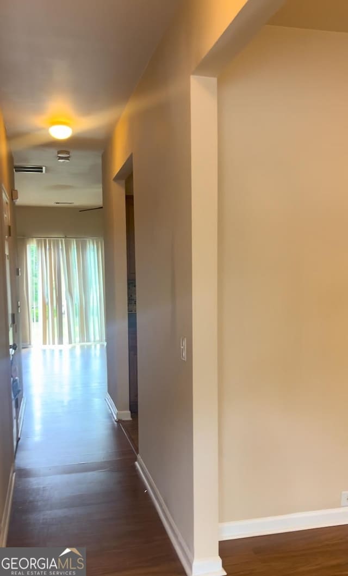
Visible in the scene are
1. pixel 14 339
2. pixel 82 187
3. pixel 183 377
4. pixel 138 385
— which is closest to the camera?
pixel 183 377

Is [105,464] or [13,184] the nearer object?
[105,464]

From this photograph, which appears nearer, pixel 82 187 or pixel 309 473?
pixel 309 473

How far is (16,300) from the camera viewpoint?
13.7 feet

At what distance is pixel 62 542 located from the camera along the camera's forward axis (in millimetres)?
2301

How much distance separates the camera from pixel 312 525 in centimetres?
238

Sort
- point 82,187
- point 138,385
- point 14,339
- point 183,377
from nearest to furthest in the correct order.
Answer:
1. point 183,377
2. point 138,385
3. point 14,339
4. point 82,187

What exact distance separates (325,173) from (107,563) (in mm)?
2255

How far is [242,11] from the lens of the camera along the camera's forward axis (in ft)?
4.67

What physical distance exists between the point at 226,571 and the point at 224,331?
111cm

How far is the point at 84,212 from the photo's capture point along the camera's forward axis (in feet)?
28.7

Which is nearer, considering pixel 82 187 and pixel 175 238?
pixel 175 238

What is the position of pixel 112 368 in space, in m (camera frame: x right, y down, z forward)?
(-0.65, 0.85, 4.61)

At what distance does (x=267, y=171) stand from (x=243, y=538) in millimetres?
1907

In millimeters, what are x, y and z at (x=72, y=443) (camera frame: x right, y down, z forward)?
(-864, 1316, 3721)

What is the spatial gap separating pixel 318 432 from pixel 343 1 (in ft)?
6.92

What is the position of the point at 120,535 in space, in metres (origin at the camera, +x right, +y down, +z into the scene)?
(-0.29, 1.34, 2.37)

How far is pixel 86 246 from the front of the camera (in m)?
8.74

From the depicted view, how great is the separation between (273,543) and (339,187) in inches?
74.3

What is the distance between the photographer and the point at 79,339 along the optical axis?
28.8ft

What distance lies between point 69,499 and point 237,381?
1404 millimetres

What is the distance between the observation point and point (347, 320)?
7.91 ft

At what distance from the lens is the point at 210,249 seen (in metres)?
1.96
